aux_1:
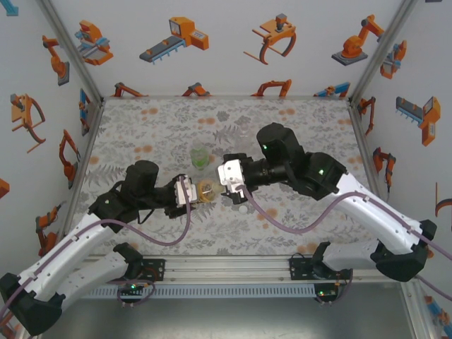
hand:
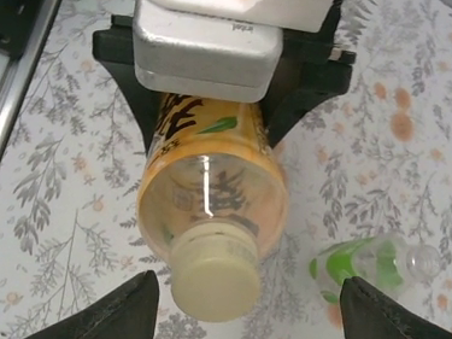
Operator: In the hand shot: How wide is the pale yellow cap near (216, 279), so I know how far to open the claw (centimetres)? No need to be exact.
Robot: 3
